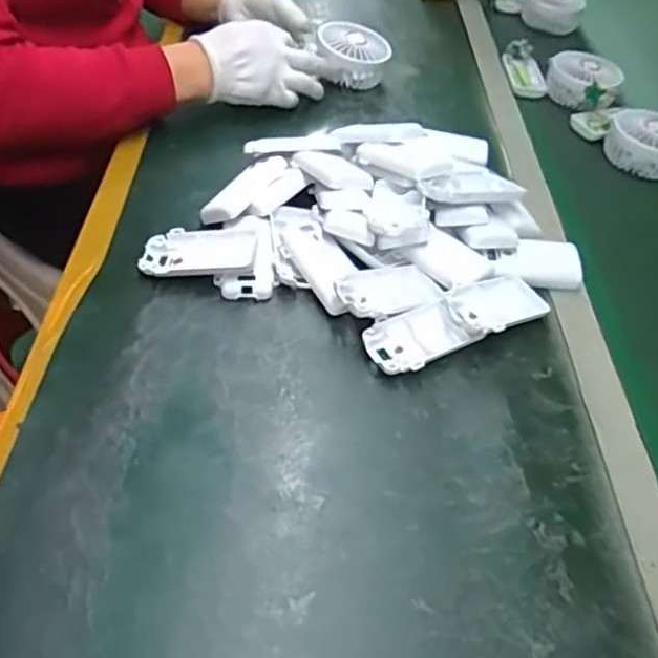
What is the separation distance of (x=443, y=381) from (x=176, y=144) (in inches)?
14.86

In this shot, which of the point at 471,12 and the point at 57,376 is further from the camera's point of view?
the point at 471,12

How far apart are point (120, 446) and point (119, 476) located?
0.02m

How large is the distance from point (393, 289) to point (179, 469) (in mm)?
216

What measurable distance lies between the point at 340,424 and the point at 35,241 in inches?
20.09

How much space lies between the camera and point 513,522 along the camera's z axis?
39.6 centimetres

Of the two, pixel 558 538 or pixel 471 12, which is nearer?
pixel 558 538

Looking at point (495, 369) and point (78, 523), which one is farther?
point (495, 369)

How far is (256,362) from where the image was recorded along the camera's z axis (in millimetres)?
467

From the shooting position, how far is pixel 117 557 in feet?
1.19

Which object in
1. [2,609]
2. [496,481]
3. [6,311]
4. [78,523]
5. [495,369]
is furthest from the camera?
[6,311]

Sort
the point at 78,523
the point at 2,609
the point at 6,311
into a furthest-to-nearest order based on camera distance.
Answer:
1. the point at 6,311
2. the point at 78,523
3. the point at 2,609

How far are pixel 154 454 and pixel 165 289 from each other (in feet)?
0.49

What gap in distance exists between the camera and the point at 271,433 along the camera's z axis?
426mm

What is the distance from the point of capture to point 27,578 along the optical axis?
34.9 centimetres

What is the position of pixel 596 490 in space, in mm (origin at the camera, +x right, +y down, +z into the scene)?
(177, 107, 416)

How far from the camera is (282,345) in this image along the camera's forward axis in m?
0.48

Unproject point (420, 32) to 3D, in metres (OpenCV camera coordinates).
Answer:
(0.124, -0.405, 0.862)

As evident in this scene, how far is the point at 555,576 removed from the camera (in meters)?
0.38

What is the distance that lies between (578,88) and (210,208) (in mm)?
493

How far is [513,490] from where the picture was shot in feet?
1.35

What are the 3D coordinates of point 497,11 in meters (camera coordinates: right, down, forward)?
(0.258, -0.485, 0.964)

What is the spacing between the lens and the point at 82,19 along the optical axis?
0.67 meters
